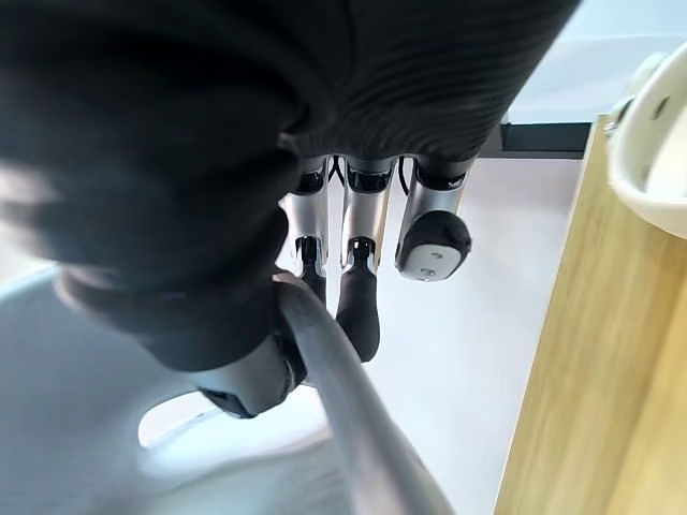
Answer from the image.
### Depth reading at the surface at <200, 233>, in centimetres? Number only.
5.1

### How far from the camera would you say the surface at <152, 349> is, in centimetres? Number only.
6.5

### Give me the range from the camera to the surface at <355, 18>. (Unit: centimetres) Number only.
3.8

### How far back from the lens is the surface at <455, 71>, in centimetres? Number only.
4.7

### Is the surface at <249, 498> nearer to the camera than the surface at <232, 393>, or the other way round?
surface at <232, 393>

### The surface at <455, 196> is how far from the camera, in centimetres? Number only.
11.3

